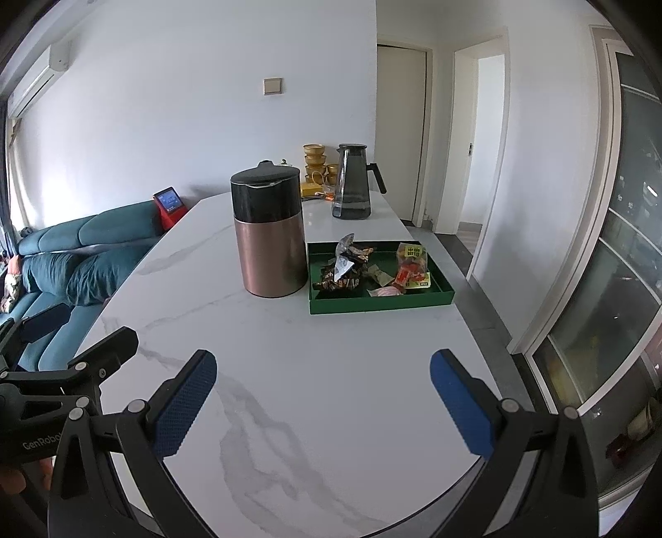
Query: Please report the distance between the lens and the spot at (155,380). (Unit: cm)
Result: approximately 33.6 centimeters
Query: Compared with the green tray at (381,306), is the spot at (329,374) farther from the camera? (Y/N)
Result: N
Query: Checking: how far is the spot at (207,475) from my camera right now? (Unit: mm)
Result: approximately 227 millimeters
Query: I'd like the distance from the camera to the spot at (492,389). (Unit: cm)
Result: approximately 32.2 centimeters
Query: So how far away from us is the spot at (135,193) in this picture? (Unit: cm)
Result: approximately 118.6 centimeters
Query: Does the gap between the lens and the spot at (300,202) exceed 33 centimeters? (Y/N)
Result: Y
